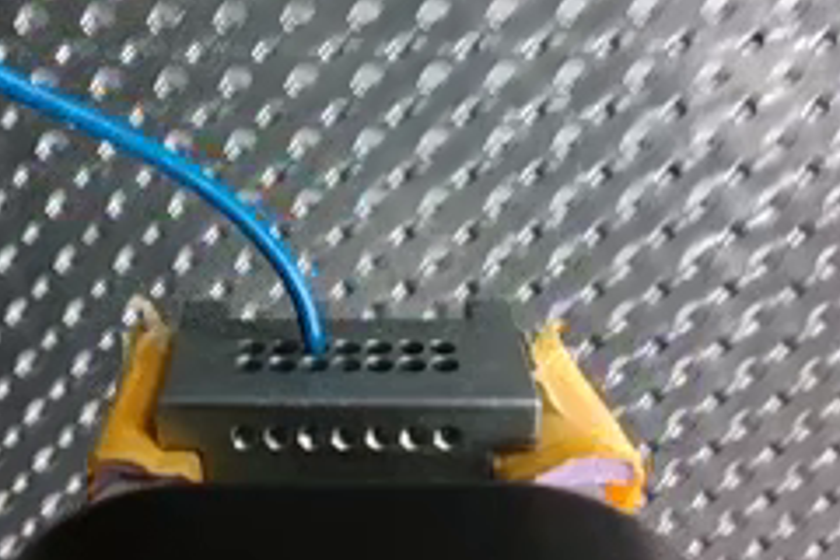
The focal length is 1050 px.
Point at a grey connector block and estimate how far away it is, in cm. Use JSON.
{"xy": [351, 425], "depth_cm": 12.1}
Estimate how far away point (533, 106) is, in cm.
31.3
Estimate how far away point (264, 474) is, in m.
0.124
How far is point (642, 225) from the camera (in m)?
0.325
